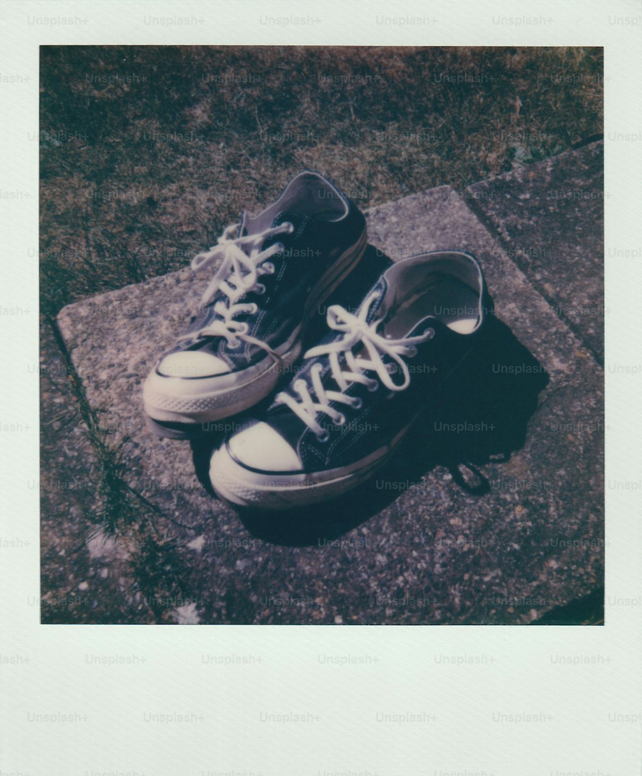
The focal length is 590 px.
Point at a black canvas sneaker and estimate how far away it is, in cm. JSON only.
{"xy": [359, 386], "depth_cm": 44.5}
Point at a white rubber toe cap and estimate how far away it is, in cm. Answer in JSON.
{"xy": [264, 449], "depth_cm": 42.4}
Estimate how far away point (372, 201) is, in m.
0.55
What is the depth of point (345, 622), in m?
0.44
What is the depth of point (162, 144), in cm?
55.8
